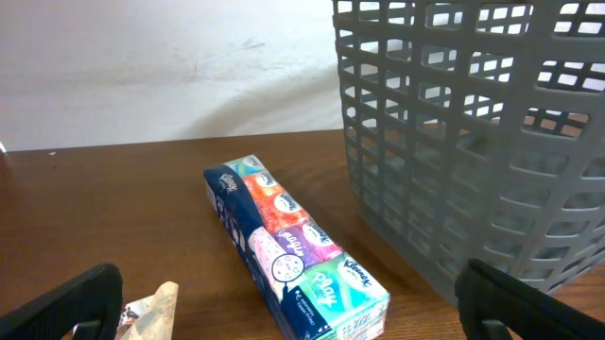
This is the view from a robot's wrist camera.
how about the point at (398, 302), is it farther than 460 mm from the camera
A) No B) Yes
A
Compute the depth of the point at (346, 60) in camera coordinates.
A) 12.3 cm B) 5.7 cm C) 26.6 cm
C
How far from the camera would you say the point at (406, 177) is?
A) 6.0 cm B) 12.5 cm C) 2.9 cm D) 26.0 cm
D
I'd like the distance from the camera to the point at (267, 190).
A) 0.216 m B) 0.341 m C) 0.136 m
B
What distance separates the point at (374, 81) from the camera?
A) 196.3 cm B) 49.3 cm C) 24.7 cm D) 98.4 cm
C
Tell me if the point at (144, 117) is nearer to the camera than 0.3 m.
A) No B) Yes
A
